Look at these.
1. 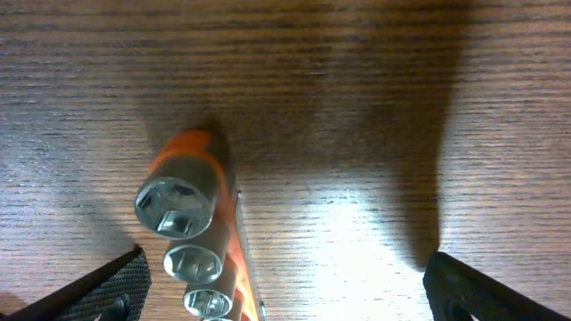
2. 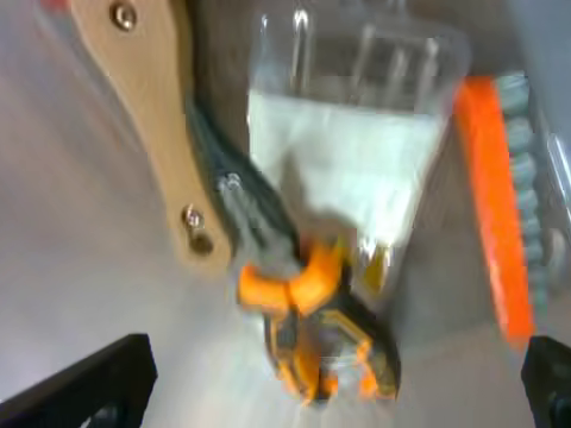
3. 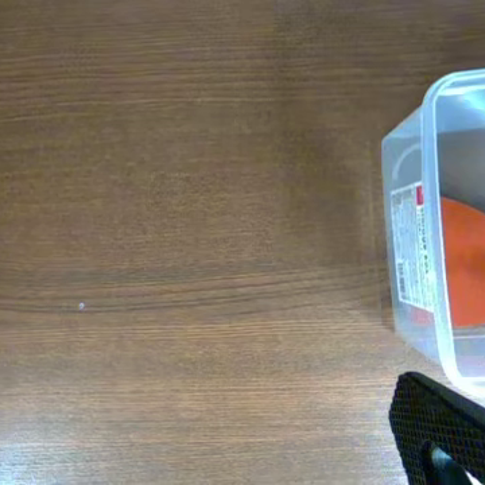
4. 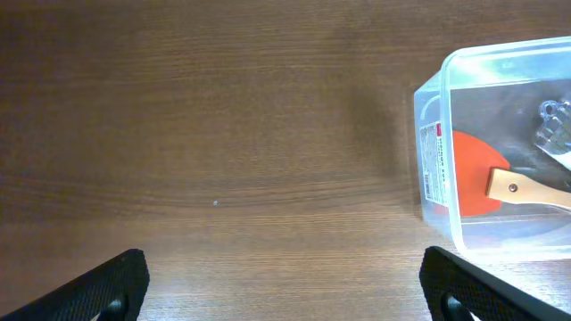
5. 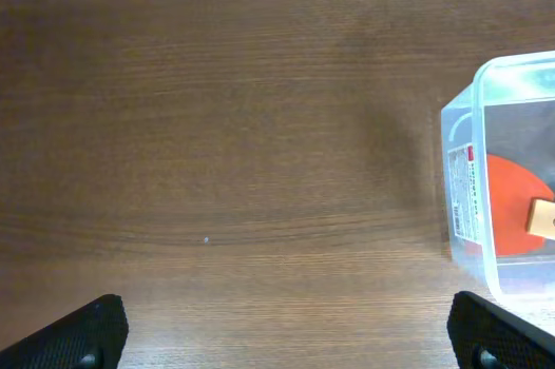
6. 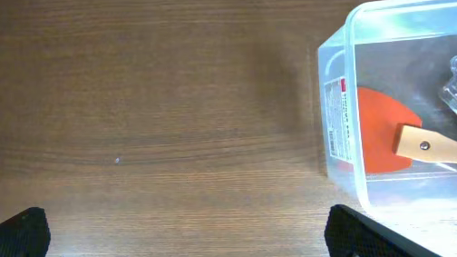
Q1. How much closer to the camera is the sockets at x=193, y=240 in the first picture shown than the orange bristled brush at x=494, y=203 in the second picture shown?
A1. 88 mm

